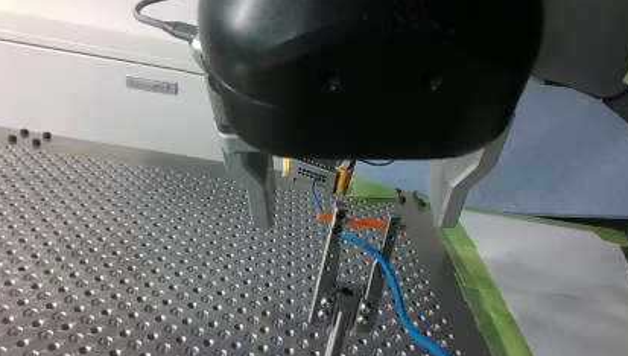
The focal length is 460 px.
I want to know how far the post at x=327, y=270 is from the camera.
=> 0.210 m
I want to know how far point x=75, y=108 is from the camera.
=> 1.094 m
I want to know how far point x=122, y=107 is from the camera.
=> 1.097 m
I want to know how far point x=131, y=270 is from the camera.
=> 0.410 m
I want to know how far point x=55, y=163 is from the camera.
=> 0.570 m
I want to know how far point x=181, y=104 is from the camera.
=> 1.094 m
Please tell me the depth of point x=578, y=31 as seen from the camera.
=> 1.029 m
